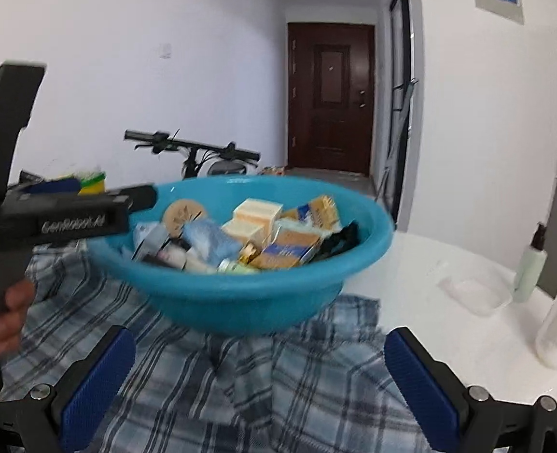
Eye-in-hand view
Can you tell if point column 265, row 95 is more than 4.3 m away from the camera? No
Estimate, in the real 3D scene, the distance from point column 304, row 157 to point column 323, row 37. 1.79 m
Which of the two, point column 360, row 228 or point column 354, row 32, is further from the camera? Point column 354, row 32
